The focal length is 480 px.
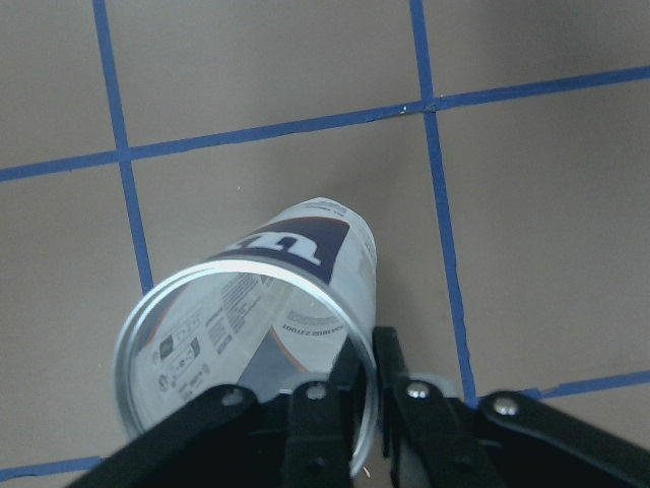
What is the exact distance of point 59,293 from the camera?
377mm

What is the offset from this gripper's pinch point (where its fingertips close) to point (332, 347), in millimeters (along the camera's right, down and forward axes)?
(-12, 7, 48)

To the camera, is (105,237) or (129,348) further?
(105,237)

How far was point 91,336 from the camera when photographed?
1.243 ft

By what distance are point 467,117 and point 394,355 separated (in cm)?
29.2

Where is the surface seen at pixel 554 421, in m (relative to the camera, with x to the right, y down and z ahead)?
(0.047, 0.038, 0.100)

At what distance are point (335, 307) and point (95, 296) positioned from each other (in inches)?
11.97

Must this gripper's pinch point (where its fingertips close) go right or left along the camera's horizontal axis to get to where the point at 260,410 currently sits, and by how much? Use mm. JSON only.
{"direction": "left", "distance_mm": 28}

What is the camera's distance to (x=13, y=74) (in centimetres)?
36.8

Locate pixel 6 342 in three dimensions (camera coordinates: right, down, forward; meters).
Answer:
(-0.261, 0.080, 0.377)

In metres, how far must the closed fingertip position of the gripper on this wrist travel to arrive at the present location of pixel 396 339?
0.02

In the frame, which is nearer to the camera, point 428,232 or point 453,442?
point 453,442

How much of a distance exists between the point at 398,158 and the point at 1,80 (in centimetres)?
31.7

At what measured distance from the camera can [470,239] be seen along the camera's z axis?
1.260ft

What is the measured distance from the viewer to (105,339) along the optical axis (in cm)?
37.9

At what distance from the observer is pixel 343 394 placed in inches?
4.47

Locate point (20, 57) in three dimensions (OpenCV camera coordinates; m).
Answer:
(-0.244, -0.144, 0.368)

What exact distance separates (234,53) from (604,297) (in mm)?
358

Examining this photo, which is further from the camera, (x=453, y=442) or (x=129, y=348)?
(x=129, y=348)

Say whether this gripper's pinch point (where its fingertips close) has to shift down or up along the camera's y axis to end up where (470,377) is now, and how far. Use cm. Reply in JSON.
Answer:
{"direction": "down", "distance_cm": 7.2}

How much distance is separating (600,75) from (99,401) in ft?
1.58

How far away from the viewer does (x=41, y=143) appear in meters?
0.37

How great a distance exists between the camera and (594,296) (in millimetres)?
389

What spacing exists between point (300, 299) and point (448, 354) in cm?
17.7

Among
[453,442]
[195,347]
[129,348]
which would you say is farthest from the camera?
[195,347]

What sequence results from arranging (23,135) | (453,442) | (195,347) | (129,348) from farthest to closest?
(23,135)
(195,347)
(129,348)
(453,442)

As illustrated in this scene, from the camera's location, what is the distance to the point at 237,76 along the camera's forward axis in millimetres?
373
